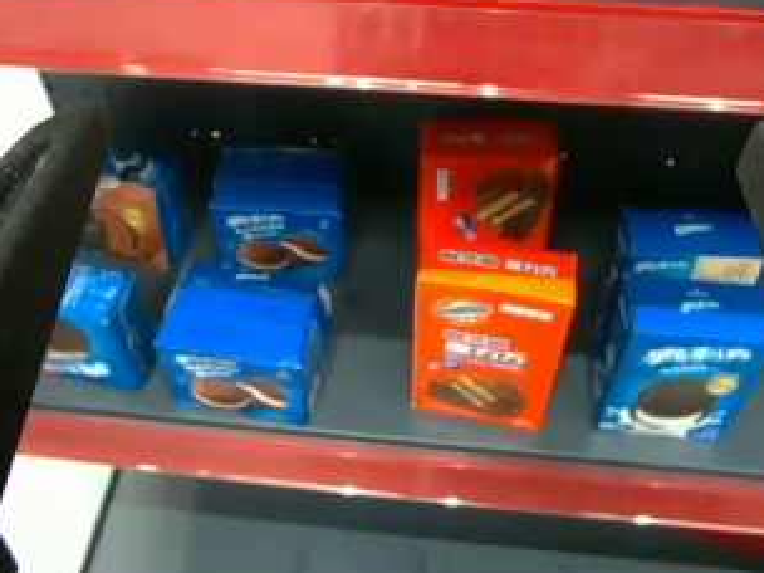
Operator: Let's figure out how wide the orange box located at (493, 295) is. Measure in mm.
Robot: 113 mm
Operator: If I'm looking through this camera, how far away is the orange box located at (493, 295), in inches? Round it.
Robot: 24 in
